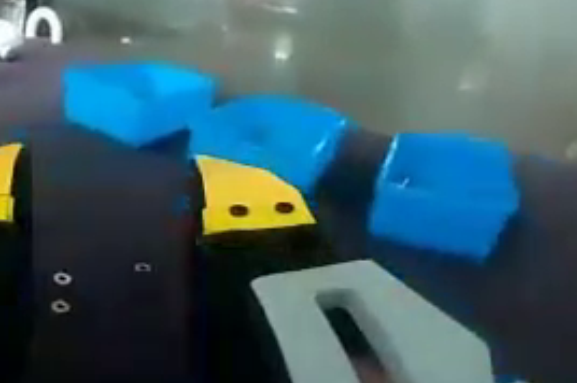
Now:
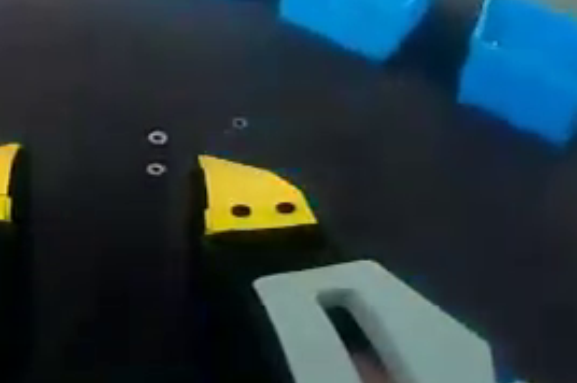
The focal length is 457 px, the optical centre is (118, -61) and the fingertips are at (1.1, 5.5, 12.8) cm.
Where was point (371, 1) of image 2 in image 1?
[280, 148]
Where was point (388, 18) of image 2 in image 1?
[298, 164]
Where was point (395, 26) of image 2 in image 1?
[304, 172]
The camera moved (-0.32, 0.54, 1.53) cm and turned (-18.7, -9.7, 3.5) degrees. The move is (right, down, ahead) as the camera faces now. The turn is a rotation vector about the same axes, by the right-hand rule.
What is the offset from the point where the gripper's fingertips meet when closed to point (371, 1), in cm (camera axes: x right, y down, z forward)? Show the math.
Same point in image 1: (280, 148)
Lens distortion: too large to triangulate
Estimated depth ≈ 31.1 cm
Right of the camera ≈ 19.4 cm
Down from the camera ≈ 4.7 cm
Offset = (right, down, depth) - fingertips = (19.4, 4.7, 31.1) - (1.1, 5.5, 12.8) = (18.3, -0.8, 18.3) cm
Between the fingers? no
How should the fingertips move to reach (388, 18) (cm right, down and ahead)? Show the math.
Same point in image 1: (298, 164)
Lens distortion: too large to triangulate
Estimated depth ≈ 30.2 cm
Right of the camera ≈ 20.6 cm
Down from the camera ≈ 6.0 cm
Offset = (right, down, depth) - fingertips = (20.6, 6.0, 30.2) - (1.1, 5.5, 12.8) = (19.5, 0.5, 17.4) cm
Between the fingers? no
